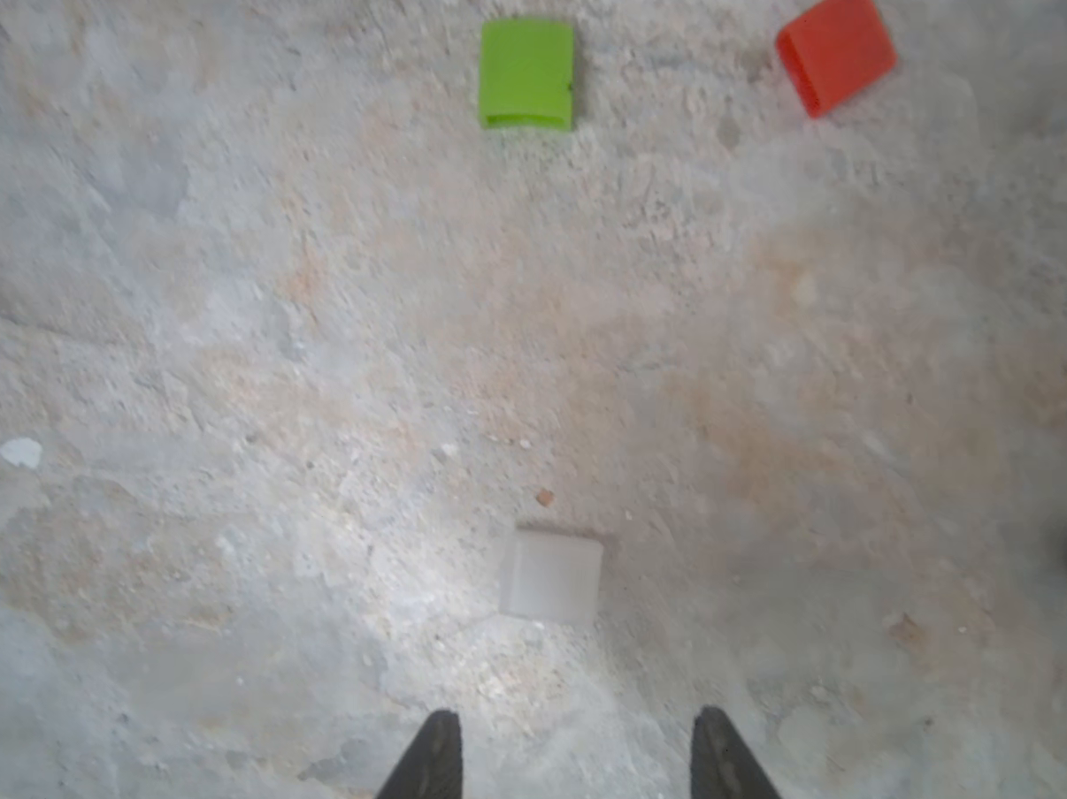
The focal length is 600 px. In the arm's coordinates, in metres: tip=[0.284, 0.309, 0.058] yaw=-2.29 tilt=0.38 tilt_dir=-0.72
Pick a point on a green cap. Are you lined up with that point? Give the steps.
Green cap: pixel (525, 45)
Where the gripper would land: (578, 613)
Error right in the picture ~ -0.012 m
Error up in the picture ~ 0.111 m
Picture right, in the arm's axes = (cos(yaw), sin(yaw)) = (cos(-2.29), sin(-2.29)) = (-0.659, -0.752)
Picture up, in the arm's axes = (-sin(yaw), cos(yaw)) = (0.752, -0.659)
Move = error right * picture right + error up * picture up = -0.012 * (-0.659, -0.752) + 0.111 * (0.752, -0.659) = (0.091, -0.064) m
Target = tip + move = (0.284, 0.309) + (0.091, -0.064) = (0.375, 0.245) m
Length of the move = sqrt(0.091**2 + (-0.064)**2) = 0.111 m
Lined up (within 0.02 m)? 0.111 >= 0.02, so no
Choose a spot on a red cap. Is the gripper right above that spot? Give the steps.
Red cap: pixel (832, 45)
Where the gripper would land: (578, 613)
Error right in the picture ~ 0.047 m
Error up in the picture ~ 0.112 m
Picture right, in the arm's axes = (cos(yaw), sin(yaw)) = (cos(-2.29), sin(-2.29)) = (-0.659, -0.752)
Picture up, in the arm's axes = (-sin(yaw), cos(yaw)) = (0.752, -0.659)
Move = error right * picture right + error up * picture up = 0.047 * (-0.659, -0.752) + 0.112 * (0.752, -0.659) = (0.053, -0.109) m
Target = tip + move = (0.284, 0.309) + (0.053, -0.109) = (0.337, 0.200) m
Length of the move = sqrt(0.053**2 + (-0.109)**2) = 0.121 m
Lined up (within 0.02 m)? 0.121 >= 0.02, so no
